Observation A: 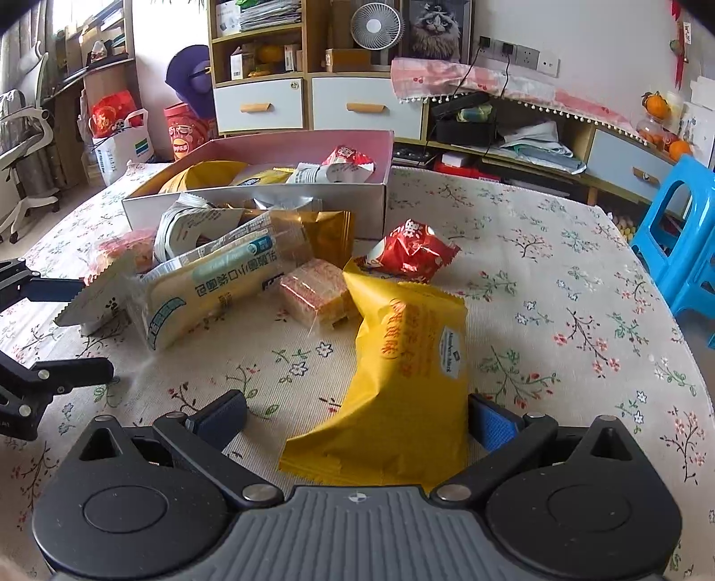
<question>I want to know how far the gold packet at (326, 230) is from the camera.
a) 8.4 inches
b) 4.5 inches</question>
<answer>a</answer>
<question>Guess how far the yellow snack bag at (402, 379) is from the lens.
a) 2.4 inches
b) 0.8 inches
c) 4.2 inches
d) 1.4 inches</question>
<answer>c</answer>
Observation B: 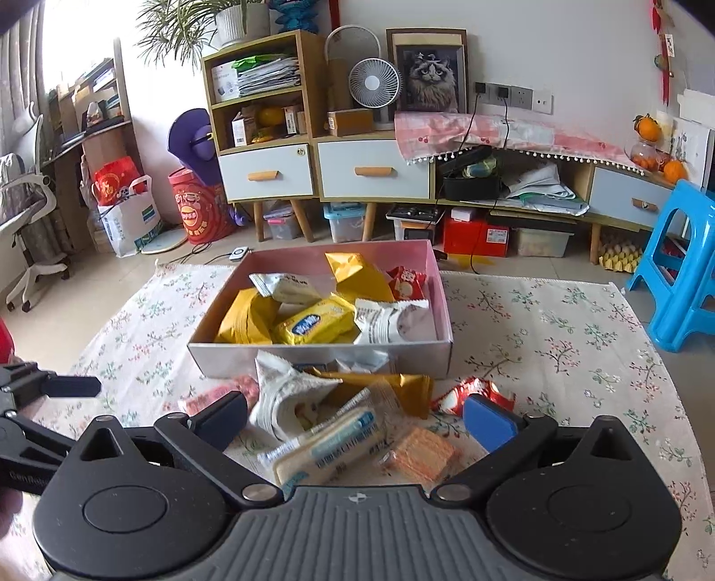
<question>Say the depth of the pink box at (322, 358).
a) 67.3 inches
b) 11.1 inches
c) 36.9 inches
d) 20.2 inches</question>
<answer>b</answer>
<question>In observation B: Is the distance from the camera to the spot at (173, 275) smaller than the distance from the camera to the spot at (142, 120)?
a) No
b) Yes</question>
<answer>b</answer>
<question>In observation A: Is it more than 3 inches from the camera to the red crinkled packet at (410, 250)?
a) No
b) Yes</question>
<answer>b</answer>
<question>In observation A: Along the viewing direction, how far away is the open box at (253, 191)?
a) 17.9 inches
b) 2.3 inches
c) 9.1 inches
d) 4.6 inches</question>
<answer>c</answer>
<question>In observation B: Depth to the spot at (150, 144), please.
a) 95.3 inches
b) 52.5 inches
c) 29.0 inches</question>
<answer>b</answer>
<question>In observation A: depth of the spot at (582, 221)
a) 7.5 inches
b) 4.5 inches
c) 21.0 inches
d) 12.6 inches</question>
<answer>d</answer>
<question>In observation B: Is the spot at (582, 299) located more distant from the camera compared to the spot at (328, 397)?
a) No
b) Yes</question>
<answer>b</answer>
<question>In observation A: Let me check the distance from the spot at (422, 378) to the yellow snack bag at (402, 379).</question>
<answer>0.3 inches.</answer>
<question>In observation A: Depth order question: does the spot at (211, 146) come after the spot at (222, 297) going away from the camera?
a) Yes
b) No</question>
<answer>a</answer>
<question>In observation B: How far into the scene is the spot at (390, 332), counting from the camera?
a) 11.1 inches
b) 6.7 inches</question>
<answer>a</answer>
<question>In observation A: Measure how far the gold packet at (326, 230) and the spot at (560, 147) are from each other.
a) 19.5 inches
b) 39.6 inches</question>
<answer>b</answer>
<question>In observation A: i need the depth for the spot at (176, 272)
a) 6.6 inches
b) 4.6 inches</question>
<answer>a</answer>
